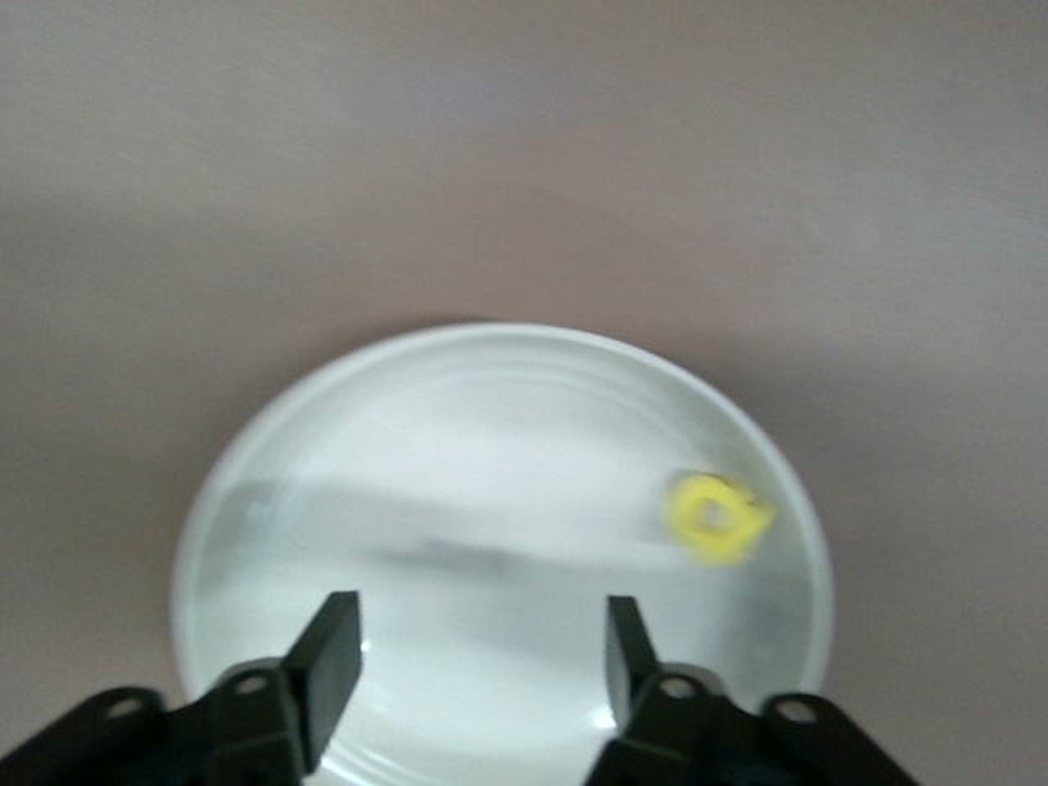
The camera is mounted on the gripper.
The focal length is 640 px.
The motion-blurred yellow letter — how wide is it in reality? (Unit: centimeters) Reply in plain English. I'd put it at 3.3 centimetres.
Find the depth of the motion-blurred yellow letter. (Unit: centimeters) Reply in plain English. Somewhere near 20.2 centimetres.
